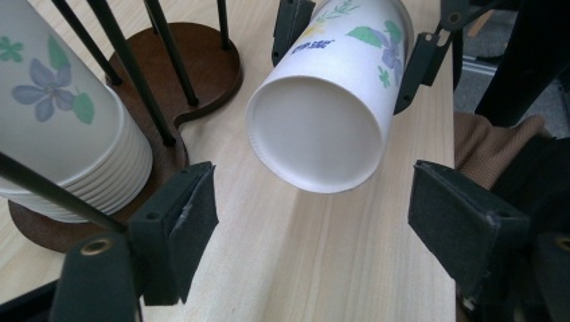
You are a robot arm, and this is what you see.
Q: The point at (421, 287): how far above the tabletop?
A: Approx. 0.0 centimeters.
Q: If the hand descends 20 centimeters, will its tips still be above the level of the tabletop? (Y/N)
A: N.
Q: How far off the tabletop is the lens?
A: Approx. 18.4 centimeters.
